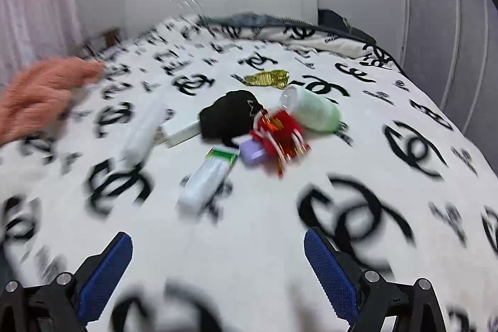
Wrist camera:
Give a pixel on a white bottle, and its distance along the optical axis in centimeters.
(144, 136), 27 cm

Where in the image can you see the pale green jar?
(313, 111)

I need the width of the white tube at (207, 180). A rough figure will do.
3 cm.

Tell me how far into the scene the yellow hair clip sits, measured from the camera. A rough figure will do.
37 cm.

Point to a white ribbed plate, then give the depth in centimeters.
No white ribbed plate in view.

